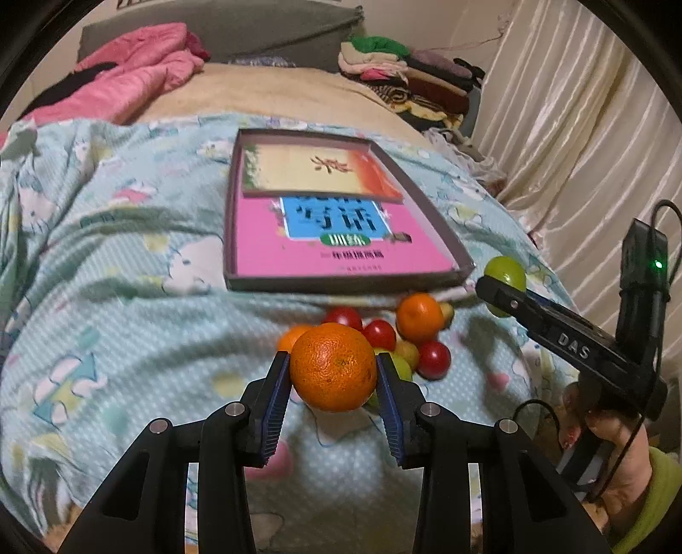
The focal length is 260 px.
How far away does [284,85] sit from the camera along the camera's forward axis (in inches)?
28.67

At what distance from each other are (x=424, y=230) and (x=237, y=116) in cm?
39.1

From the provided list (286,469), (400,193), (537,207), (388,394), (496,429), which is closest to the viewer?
(496,429)

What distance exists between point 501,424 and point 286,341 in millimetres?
131

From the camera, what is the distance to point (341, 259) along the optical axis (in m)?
0.236

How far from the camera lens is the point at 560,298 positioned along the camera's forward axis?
324mm

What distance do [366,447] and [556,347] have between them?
0.441 ft

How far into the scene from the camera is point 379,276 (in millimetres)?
195

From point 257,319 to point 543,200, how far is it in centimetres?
156.2

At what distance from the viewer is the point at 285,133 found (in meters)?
0.351

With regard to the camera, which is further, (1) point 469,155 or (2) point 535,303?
(1) point 469,155

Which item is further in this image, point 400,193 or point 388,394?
point 400,193

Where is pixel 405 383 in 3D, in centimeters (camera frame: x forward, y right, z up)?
(9.3, 2.6, -3.5)

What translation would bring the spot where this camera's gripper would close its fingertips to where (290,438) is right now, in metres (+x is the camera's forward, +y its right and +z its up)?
(0.011, -0.027, -0.055)

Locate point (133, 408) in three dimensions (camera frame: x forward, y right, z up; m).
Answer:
(0.113, -0.123, -0.071)

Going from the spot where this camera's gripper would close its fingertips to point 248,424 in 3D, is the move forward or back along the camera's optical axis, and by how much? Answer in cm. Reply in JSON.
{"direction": "back", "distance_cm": 5.9}

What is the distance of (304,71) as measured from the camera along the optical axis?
45.11 inches

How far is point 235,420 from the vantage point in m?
0.070

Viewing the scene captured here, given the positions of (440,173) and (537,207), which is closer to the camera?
(440,173)

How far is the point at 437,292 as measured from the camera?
231 millimetres

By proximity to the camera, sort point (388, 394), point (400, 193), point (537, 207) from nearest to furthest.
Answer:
point (388, 394)
point (400, 193)
point (537, 207)

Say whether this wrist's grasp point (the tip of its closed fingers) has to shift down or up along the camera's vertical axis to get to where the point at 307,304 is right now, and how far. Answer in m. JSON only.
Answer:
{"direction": "up", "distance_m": 0.026}

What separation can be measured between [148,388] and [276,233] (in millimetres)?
173

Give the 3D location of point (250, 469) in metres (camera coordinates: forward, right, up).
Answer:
(0.122, -0.050, -0.104)

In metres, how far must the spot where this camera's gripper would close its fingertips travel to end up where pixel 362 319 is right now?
0.083

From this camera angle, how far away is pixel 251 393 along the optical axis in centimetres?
8.6

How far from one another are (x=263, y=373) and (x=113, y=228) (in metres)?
0.209
